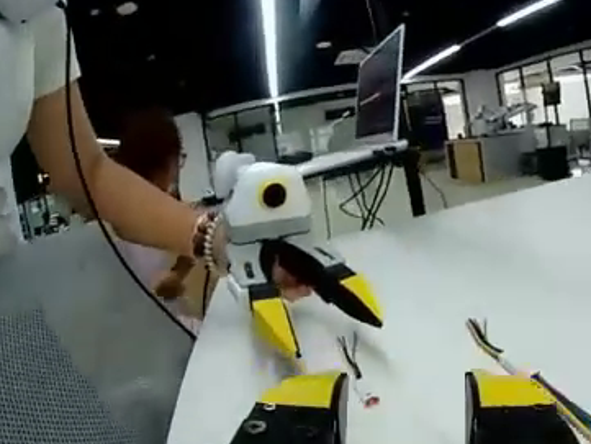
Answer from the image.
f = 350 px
What distance is the surface at (352, 74) from the camera at?
Answer: 18.4ft
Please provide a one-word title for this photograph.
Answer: Robotics
If I'm looking through this camera, how far away is the point at (378, 87)?
Answer: 2.4ft
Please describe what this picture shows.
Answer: A person's arm reaches toward a white table with a white, black and yellow gripper device, while short bundles of coloured wires lie on the table and another pair of yellow and black jaws appears at the bottom edge.
If you measured from the camera, how much farther would the surface at (526, 87) be than the surface at (267, 349)?
Answer: 14.6ft
How far is the surface at (549, 212) from me, looking through this camera?
Answer: 1.6ft
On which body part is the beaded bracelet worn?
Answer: On the wrist
